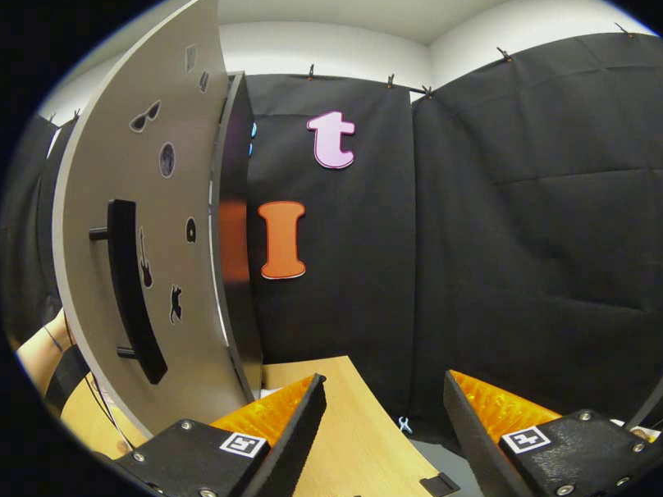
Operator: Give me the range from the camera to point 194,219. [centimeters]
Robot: About 37.3 centimeters.
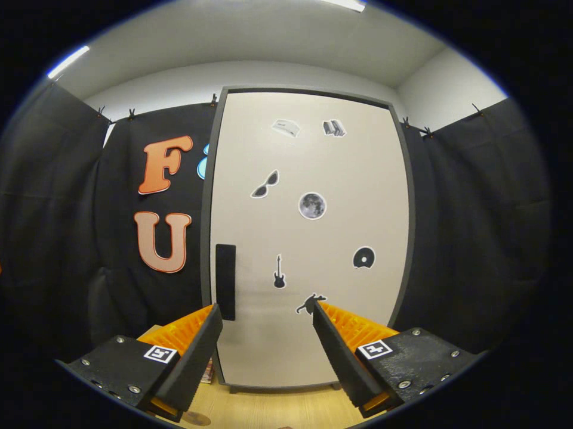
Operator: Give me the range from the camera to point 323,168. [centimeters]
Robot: About 31.2 centimeters.
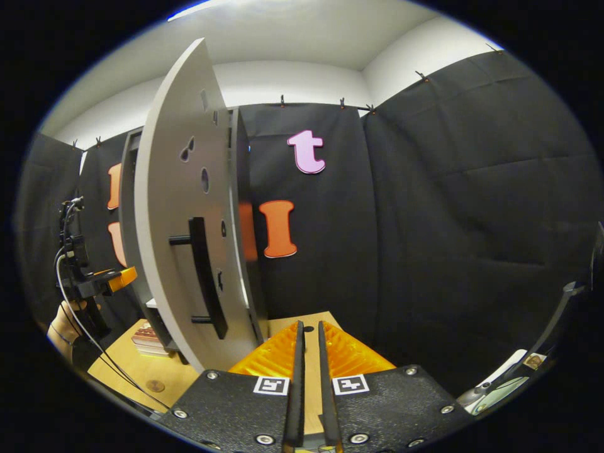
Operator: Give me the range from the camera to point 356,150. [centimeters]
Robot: About 110.9 centimeters.
